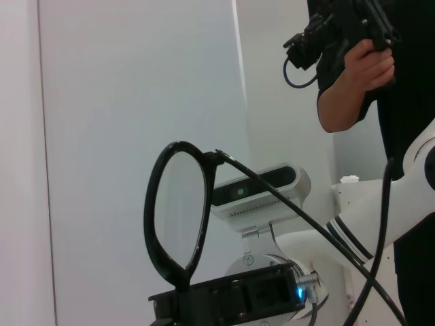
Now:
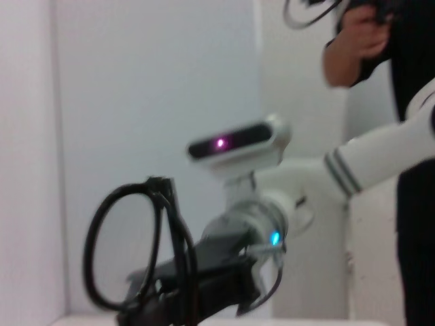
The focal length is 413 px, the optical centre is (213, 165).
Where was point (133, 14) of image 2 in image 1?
[120, 77]
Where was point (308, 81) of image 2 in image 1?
[295, 126]
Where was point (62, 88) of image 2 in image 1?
[50, 152]
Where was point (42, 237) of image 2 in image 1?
[32, 308]
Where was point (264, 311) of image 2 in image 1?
out of view
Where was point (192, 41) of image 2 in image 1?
[179, 100]
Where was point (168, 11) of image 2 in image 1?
[154, 72]
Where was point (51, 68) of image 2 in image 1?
[39, 133]
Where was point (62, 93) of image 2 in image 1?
[51, 157]
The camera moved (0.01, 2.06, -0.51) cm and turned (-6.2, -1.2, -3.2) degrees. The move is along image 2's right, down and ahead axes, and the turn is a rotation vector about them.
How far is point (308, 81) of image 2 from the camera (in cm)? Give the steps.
Same point in image 1: (295, 126)
Lens distortion: small
With the camera's turn undone = (295, 126) rotated by (6.2, 1.2, 3.2) degrees = (309, 85)
Parallax in y = 85 - 81 = 4 px, too small to triangulate
Estimated depth ≈ 193.1 cm
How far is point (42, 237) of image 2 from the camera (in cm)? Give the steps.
Same point in image 1: (32, 308)
Lens distortion: small
With the camera's turn undone = (32, 308) rotated by (6.2, 1.2, 3.2) degrees = (41, 249)
Parallax in y = 249 - 237 = 12 px
Pixels from centre = 249 - 165 = 84 px
Depth = (focal length × move down - pixels from centre × move ahead) / parallax = (413 × 2.06 - 84 × (-0.51)) / 12 = (850.78 - (-42.84)) / 12 = 893.62 / 12 = 74.5 cm
